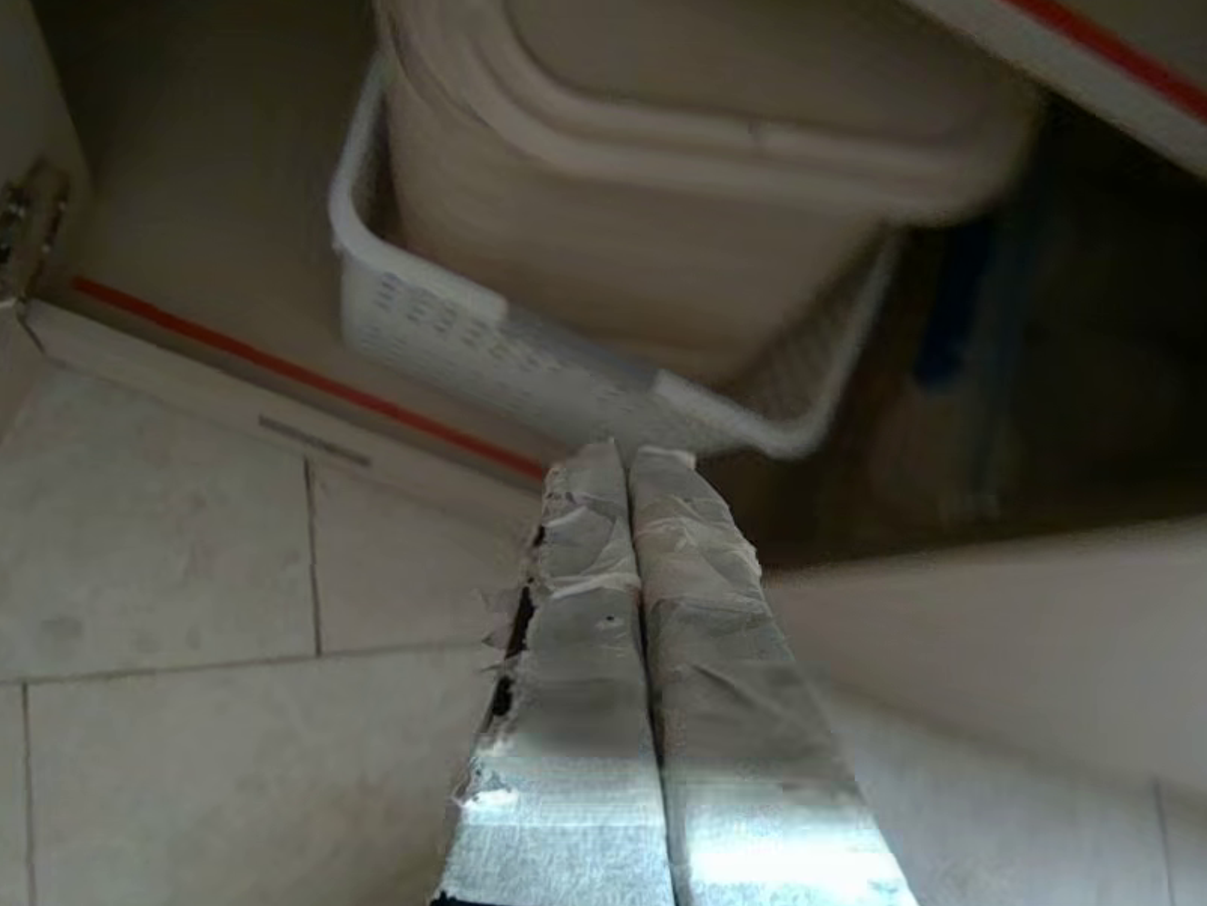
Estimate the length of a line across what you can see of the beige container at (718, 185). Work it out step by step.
Actual size ≈ 24.7 cm
Edges: (396, 185), (1003, 185)
Size in pixels = 1003 - 396 = 607 px
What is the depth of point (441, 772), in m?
0.687
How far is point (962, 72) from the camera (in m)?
0.354
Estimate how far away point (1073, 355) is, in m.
0.536
